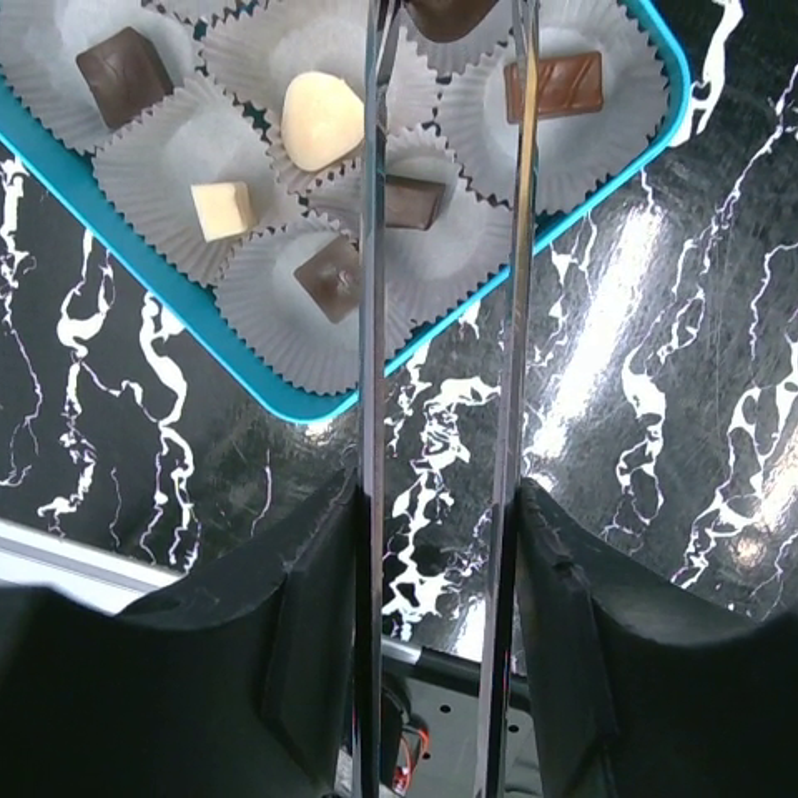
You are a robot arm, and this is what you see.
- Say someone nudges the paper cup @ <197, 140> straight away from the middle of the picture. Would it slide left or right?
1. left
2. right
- 1. left
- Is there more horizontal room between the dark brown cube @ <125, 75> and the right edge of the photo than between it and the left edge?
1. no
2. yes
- 2. yes
